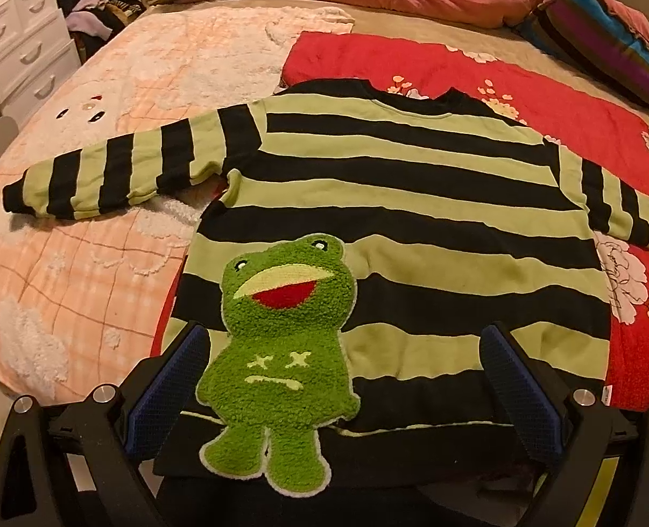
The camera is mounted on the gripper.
Input: Checking: how far is the bed at [74, 243] from my camera right now?
Output: ~12 in
Input: Is the separation between pixel [585, 216] and the camera under 6 in? Yes or no?
Output: No
Input: Would you say the sweater at [397, 227] sits under 7.2 in away from the camera? Yes or no?
Output: No
Input: Which sits further from the lens, pixel [193, 431] or pixel [281, 333]?
Output: Pixel [281, 333]
Input: Distance from camera: which is greater, pixel [219, 390] or pixel [597, 223]?
Output: Pixel [597, 223]
Input: How far away does pixel [239, 442] sit from the point where this was shot?
Output: ~6 in
Input: Is the separation between pixel [534, 204] and the camera under 20 in? Yes or no?
Output: Yes
